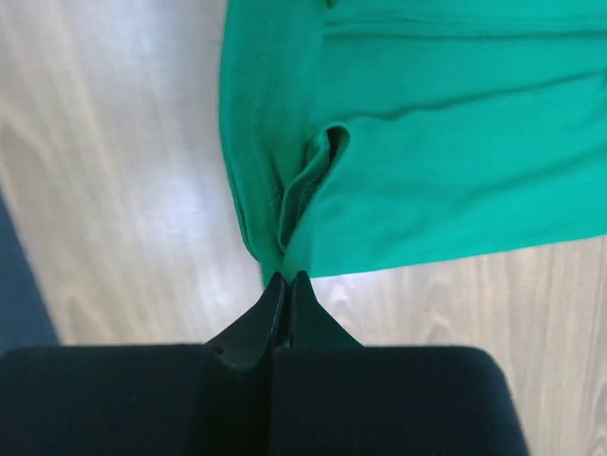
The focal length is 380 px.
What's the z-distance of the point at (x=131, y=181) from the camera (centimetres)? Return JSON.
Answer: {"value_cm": 21.6}
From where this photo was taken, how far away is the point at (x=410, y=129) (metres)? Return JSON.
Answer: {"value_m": 0.215}
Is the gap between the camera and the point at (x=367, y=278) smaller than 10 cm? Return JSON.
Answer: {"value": false}
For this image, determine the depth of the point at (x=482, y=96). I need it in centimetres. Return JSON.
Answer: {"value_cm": 21.6}
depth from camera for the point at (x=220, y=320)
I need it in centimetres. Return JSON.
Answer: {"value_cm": 25.0}
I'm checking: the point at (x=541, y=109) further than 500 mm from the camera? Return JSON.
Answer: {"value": false}
